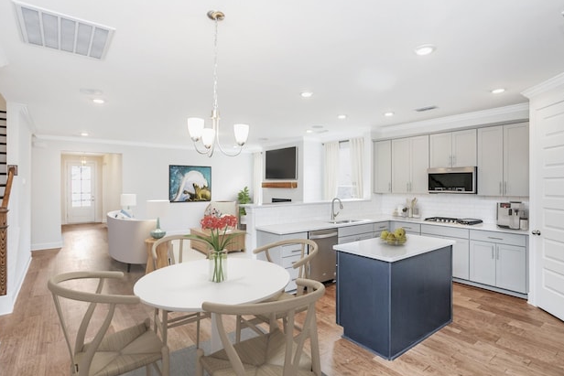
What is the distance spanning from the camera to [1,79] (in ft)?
10.7

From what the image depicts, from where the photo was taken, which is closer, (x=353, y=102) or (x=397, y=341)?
(x=397, y=341)

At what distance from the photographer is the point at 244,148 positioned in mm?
9625

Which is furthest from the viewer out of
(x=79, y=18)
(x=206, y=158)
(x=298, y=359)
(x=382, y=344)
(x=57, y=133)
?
(x=206, y=158)

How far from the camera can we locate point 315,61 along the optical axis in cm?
276

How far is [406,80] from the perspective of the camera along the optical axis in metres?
3.23

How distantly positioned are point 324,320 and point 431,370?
1.12 m

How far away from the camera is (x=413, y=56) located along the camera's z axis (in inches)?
104

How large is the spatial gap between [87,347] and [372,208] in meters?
4.90

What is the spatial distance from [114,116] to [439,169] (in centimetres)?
508

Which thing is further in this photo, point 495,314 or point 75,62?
point 495,314

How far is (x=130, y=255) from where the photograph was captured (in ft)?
16.5

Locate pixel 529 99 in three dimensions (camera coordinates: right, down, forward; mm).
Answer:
(2845, -1020, 3666)

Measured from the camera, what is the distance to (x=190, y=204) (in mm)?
9160

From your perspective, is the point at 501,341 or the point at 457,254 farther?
the point at 457,254

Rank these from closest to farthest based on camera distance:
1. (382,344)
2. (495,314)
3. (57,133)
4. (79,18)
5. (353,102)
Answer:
(79,18) < (382,344) < (495,314) < (353,102) < (57,133)

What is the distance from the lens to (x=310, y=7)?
1.92 meters

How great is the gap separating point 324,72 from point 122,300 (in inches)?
98.5

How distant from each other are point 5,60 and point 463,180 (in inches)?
212

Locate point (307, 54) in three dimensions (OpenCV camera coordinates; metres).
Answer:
(0.21, -1.09, 2.61)

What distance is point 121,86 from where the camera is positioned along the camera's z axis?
346 centimetres

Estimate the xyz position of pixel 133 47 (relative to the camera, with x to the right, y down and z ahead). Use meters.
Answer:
(-1.14, -1.08, 2.48)

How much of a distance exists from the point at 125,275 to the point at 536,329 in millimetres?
5183
